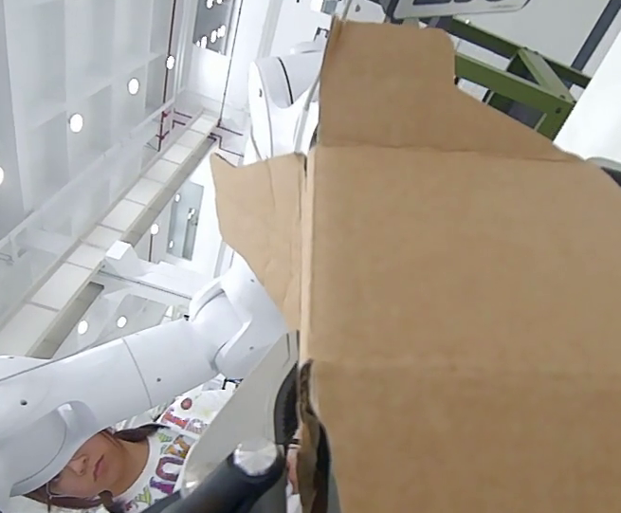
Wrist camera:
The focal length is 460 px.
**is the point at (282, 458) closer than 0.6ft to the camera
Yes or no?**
yes

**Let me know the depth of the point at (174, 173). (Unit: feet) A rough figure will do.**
~22ft

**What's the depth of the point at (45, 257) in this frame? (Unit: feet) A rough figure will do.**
~18ft

